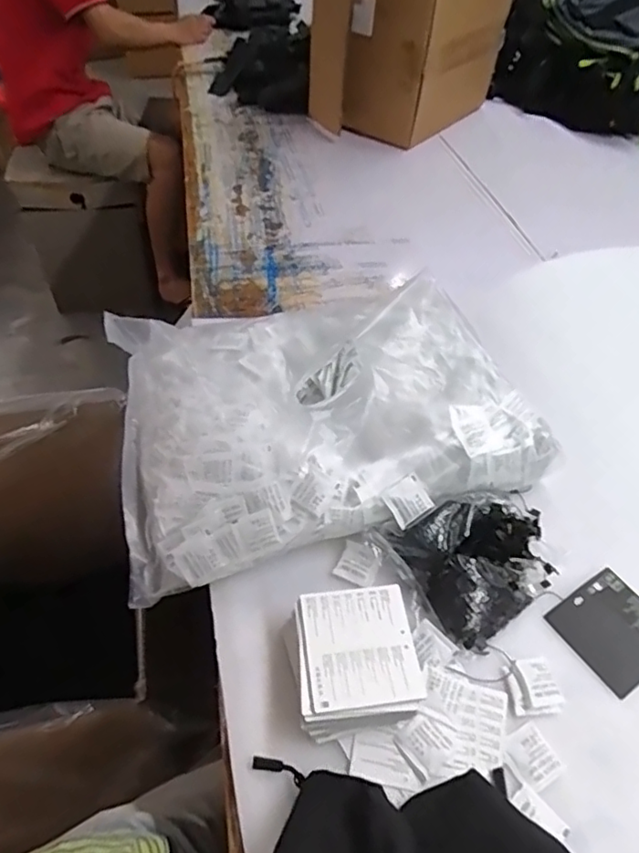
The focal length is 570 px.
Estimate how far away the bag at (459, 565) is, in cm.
55.1
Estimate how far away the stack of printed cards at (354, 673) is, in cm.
48.3
